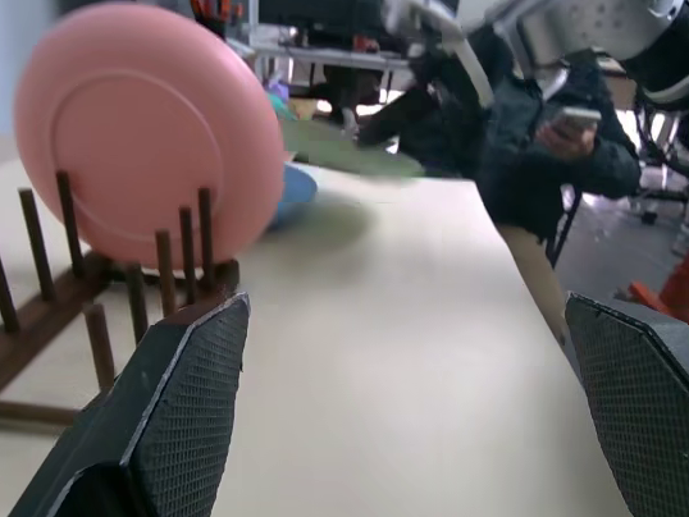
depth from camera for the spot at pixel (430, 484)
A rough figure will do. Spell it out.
two hundred fifty-six millimetres
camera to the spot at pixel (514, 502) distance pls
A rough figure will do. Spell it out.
two hundred fifty millimetres
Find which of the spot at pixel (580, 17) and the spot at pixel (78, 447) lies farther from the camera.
the spot at pixel (580, 17)
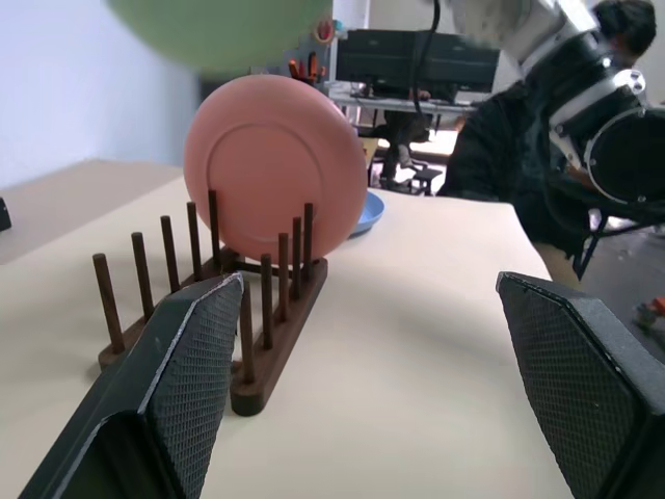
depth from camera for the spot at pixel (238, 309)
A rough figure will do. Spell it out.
one hundred four millimetres
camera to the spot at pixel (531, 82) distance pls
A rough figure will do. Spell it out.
three hundred thirty-six millimetres
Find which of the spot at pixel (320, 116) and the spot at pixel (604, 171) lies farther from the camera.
the spot at pixel (320, 116)
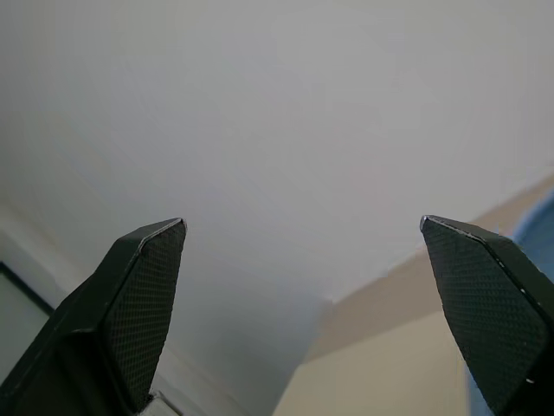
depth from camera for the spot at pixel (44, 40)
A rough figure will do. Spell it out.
seven hundred eighty-six millimetres
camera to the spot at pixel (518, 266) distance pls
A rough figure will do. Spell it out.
sixty-seven millimetres
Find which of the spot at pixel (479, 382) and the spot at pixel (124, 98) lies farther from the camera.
the spot at pixel (124, 98)
